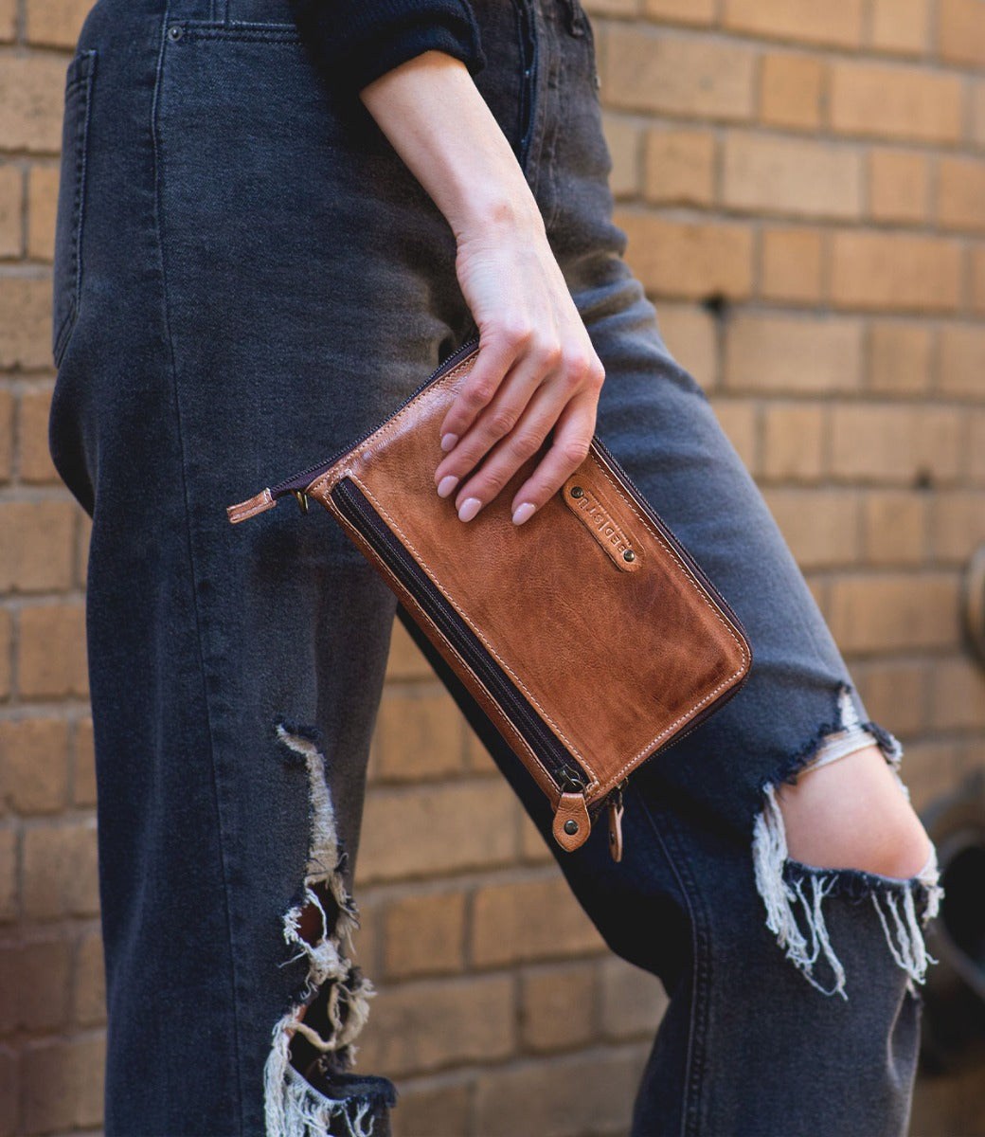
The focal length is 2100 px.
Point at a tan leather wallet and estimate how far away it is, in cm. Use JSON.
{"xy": [541, 603], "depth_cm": 95.4}
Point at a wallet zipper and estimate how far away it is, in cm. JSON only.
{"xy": [460, 638], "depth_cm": 94.5}
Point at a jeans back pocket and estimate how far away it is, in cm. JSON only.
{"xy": [72, 201], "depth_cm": 98.8}
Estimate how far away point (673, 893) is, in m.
1.050
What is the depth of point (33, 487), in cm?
137.0
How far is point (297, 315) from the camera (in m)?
0.952
